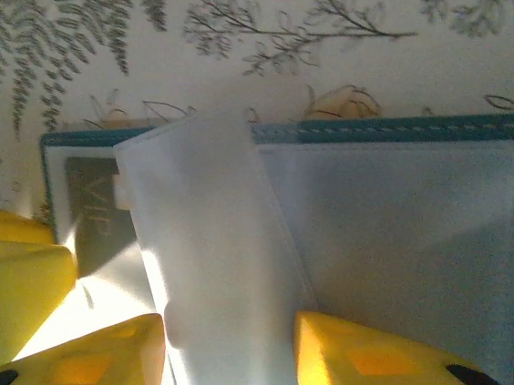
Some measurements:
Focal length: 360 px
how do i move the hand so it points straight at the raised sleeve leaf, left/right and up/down Left 0.7 cm, up 1.7 cm.
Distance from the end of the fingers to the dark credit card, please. 6.0 cm.
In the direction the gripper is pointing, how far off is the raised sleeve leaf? 1.6 cm.
